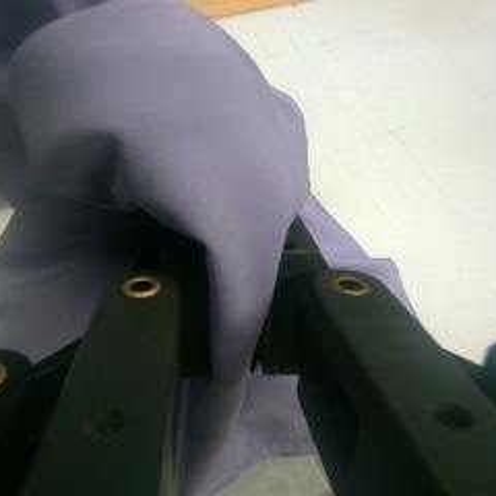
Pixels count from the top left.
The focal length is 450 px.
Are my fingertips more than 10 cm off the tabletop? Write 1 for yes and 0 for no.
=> 1
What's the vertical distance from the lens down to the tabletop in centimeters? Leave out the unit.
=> 25.3
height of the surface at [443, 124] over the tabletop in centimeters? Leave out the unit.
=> 0.0
